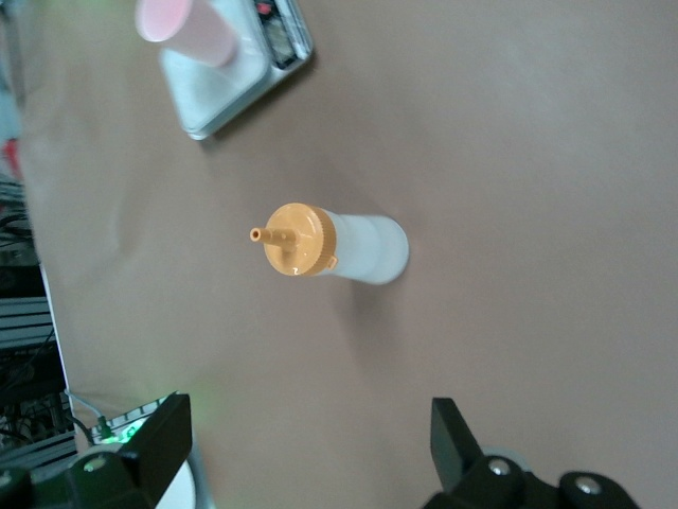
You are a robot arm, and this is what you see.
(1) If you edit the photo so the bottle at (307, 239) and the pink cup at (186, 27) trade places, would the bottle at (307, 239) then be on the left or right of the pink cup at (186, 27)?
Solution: left
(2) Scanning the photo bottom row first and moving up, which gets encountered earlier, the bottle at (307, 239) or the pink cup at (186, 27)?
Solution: the bottle
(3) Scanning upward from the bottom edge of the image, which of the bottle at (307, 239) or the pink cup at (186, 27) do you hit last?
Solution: the pink cup
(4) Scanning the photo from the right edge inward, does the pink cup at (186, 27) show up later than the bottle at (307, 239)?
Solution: yes
